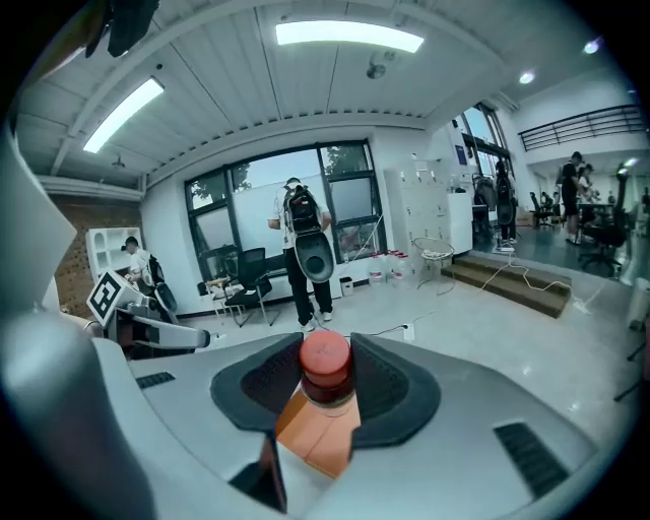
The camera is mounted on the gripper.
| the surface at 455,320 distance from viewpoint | 118.7 centimetres |
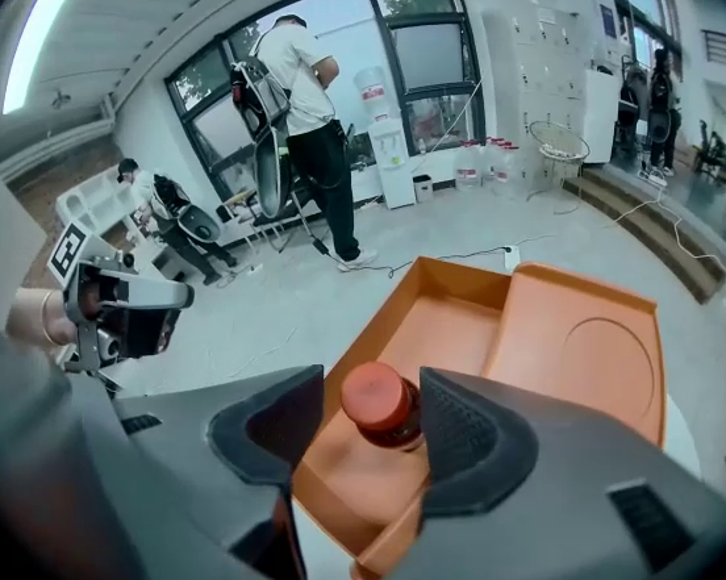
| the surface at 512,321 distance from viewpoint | 12.5 centimetres |
